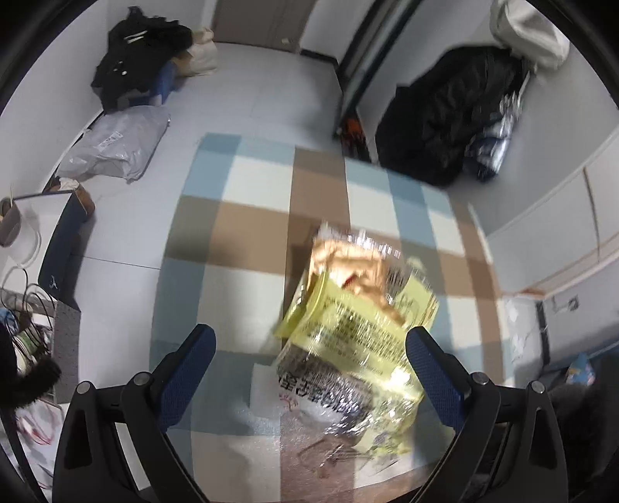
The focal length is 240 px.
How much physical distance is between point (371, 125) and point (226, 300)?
1.00 metres

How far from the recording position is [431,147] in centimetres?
39.3

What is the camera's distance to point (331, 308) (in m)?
0.14

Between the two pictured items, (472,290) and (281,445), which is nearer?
(281,445)

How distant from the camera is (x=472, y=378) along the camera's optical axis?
0.206ft

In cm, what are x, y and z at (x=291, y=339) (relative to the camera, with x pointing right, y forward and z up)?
(-1.0, 13.7, -4.5)

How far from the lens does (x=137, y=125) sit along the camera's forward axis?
54.5 centimetres

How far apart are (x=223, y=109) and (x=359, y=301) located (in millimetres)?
1102

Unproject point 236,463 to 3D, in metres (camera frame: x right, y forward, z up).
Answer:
(-0.050, 0.115, -0.137)

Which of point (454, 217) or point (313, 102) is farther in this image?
point (313, 102)

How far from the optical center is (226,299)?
0.16m

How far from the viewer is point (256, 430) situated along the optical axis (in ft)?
0.43

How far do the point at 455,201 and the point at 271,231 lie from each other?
31.3 cm

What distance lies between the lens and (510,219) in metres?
0.33

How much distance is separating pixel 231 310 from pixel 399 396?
0.14 m

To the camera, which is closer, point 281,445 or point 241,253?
point 281,445

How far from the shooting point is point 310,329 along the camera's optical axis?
0.450 feet

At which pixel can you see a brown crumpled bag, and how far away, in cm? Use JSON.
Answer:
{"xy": [356, 267], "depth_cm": 16.9}
